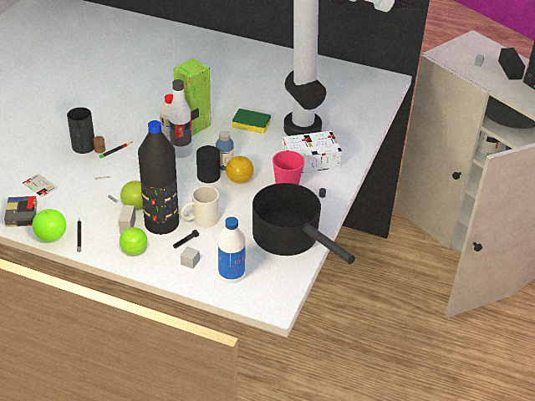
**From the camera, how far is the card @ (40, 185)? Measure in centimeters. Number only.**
220

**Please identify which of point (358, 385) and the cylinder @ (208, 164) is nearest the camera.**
cylinder @ (208, 164)

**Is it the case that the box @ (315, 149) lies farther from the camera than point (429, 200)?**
no

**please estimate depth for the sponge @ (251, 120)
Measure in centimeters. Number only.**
240

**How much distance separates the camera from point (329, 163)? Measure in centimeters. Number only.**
227

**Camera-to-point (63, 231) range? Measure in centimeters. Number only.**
202

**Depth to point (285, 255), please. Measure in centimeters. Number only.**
202

